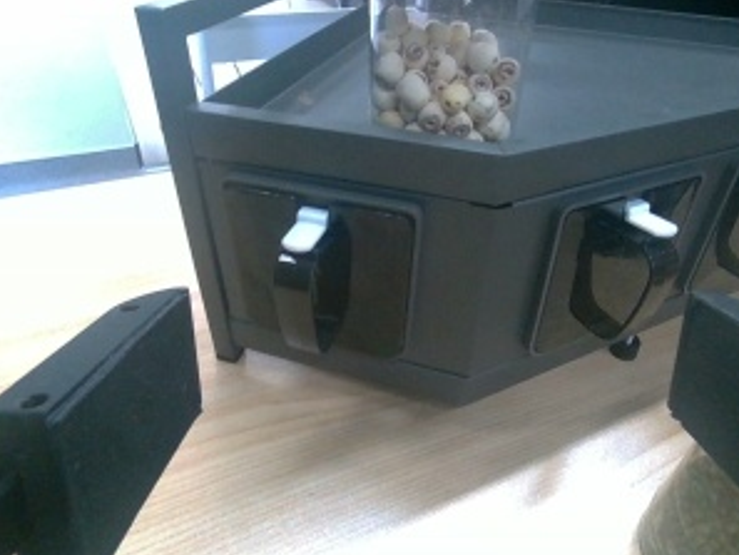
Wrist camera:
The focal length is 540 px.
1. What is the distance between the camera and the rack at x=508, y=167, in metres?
0.185 m
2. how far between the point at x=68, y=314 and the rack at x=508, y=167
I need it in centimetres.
27.2 cm
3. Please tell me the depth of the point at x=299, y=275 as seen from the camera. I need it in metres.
0.206 m
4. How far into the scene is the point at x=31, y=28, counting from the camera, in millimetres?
1376 mm
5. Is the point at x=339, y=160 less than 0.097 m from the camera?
no
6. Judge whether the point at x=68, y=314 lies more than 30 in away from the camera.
no
